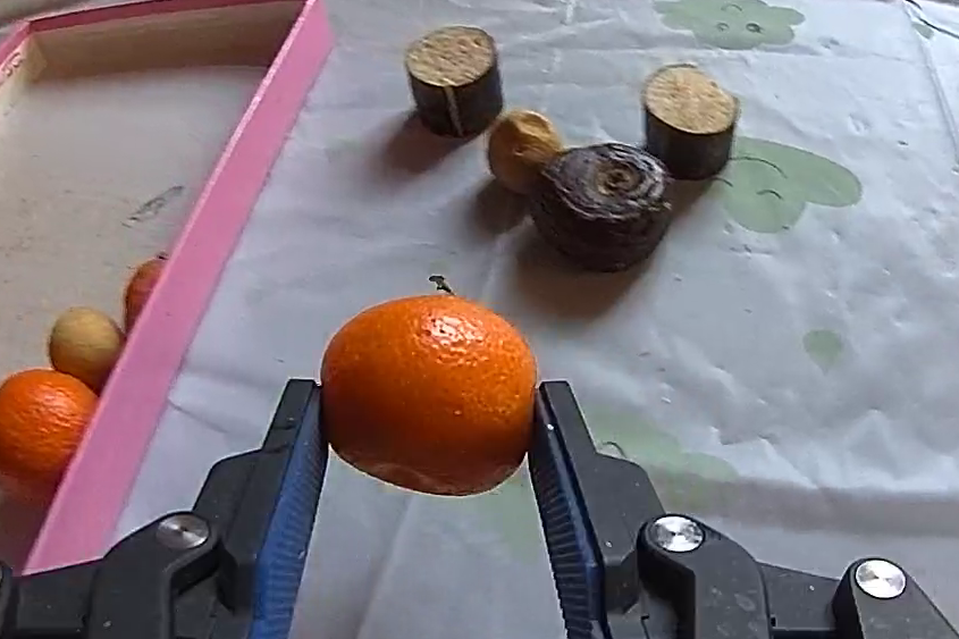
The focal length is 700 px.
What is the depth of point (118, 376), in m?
0.17
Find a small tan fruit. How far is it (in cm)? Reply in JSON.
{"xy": [521, 143], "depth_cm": 22.0}
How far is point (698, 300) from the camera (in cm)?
19.2
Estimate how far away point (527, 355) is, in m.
0.12
